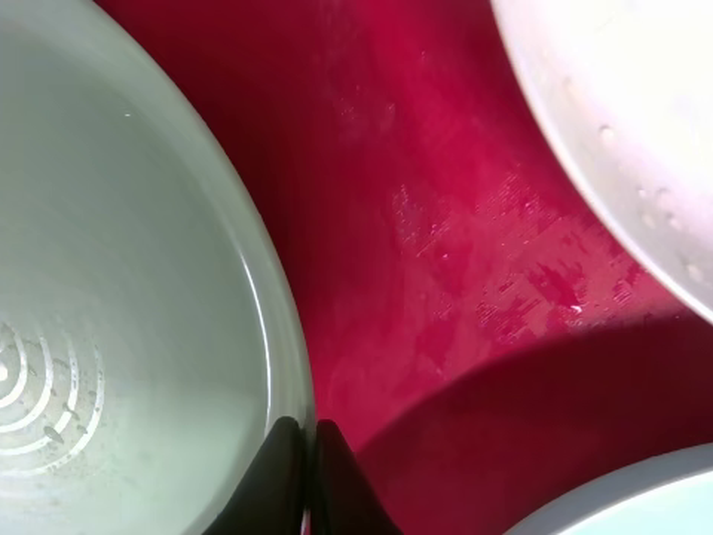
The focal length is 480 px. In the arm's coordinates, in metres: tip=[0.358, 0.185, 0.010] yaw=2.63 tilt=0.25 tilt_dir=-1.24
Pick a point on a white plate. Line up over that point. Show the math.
White plate: at (69, 355)
Where the gripper would land: (316, 404)
Gap right in the image ≈ -0.059 m
Gap up in the image ≈ 0.008 m
Image right, in the arm's axes = (cos(yaw), sin(yaw)) = (cos(2.63), sin(2.63)) = (-0.872, 0.490)
Image up, in the arm's axes = (-sin(yaw), cos(yaw)) = (-0.490, -0.872)
Move = gap right × image right + gap up × image up = -0.059 × (-0.872, 0.490) + 0.008 × (-0.490, -0.872) = (0.048, -0.036) m
New position = tip + move = (0.358, 0.185) + (0.048, -0.036) = (0.406, 0.149) m
Distance to move = √(0.048² + (-0.036)²) = 0.060 m
Lined up to begin with (within 0.02 m)? 0.060 ≥ 0.02, so no
